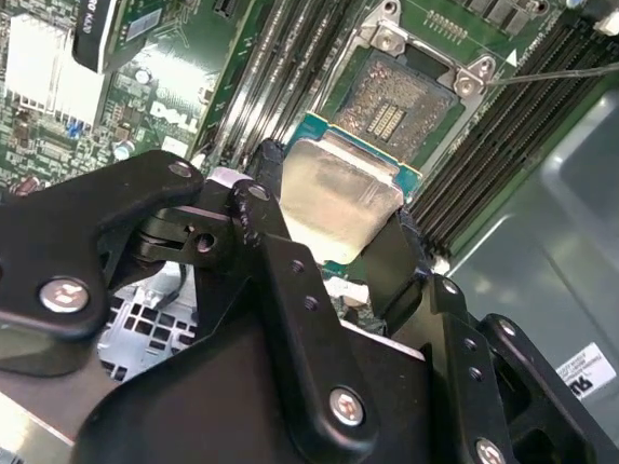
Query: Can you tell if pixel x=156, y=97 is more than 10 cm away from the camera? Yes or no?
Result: yes
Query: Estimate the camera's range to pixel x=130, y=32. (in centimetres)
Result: The depth is 14.5 cm.
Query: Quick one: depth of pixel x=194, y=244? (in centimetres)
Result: Around 10.3 cm.
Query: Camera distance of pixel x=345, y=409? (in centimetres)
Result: The depth is 6.2 cm.
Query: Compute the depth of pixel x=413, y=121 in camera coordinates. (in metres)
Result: Close to 0.223 m.
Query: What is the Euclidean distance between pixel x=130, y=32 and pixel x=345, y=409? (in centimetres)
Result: They're about 14.3 cm apart.
